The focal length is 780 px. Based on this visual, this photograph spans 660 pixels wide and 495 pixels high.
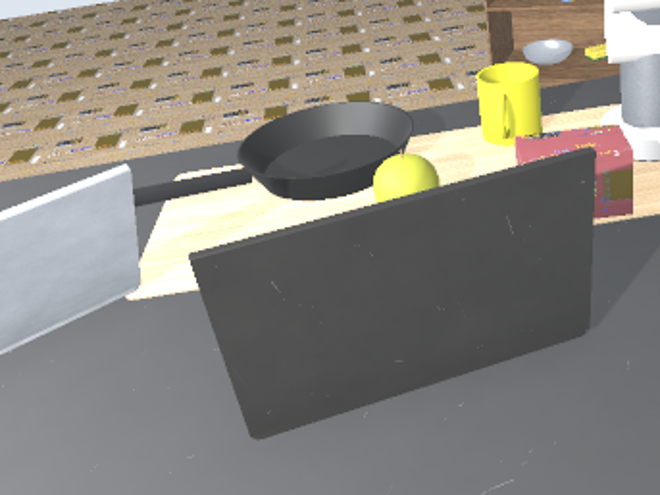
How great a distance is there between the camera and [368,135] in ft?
3.685

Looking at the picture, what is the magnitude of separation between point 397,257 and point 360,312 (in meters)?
0.055

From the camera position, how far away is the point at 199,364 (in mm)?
759

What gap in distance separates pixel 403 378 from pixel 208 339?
226 millimetres

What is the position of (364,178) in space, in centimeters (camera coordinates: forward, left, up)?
(96.9, -4.3, 8.6)

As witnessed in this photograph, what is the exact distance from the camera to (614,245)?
0.783m

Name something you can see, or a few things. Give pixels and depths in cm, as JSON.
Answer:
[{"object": "mug", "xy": [508, 103], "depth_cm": 98.6}, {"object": "pan", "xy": [306, 155], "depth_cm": 110.5}]

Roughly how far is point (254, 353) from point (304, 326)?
0.138 ft

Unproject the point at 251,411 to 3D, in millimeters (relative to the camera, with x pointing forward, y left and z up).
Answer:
(632, 60, -127)

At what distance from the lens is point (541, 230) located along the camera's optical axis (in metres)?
0.590

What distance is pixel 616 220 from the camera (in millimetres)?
819

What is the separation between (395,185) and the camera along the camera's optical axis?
866 mm

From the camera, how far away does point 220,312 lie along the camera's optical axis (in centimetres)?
56.7

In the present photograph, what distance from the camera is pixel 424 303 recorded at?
23.88 inches
